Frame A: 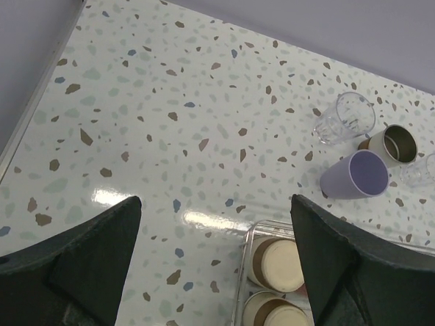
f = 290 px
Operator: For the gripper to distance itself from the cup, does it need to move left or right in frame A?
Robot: left
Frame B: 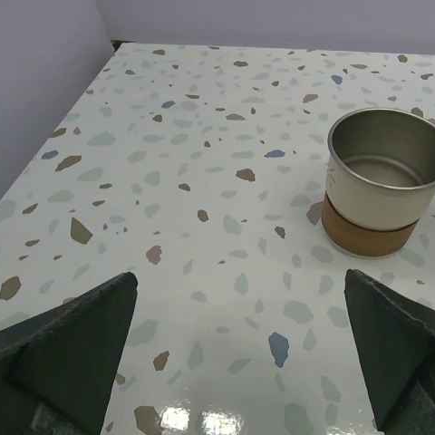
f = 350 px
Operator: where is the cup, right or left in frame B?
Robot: right
